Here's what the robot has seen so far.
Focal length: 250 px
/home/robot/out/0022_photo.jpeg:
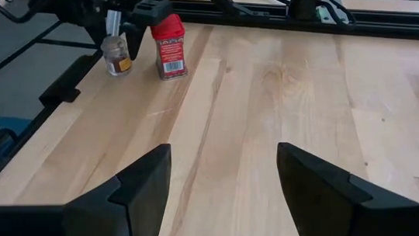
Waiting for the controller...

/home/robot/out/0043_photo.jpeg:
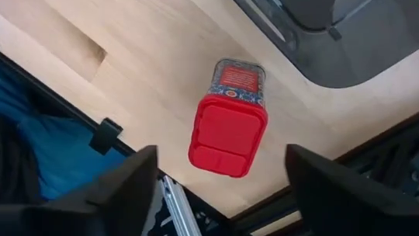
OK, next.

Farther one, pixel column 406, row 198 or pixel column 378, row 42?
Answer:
pixel column 378, row 42
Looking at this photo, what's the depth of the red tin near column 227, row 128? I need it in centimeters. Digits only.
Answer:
17.2
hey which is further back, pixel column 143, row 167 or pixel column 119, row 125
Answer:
pixel column 119, row 125
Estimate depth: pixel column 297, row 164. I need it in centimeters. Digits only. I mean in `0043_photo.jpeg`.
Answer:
9.7
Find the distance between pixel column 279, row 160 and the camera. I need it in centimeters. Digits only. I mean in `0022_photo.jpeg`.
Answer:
10.2
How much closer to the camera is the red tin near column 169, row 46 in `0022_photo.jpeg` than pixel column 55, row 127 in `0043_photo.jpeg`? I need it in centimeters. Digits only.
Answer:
24.9
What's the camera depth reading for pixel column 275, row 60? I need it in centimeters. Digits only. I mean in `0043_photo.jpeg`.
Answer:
22.3
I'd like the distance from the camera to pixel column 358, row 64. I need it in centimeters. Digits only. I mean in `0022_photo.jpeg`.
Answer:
43.1
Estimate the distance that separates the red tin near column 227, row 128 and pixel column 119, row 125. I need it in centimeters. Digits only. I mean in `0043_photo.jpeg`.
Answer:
17.2
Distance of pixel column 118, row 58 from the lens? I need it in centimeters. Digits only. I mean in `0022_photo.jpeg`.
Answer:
40.1
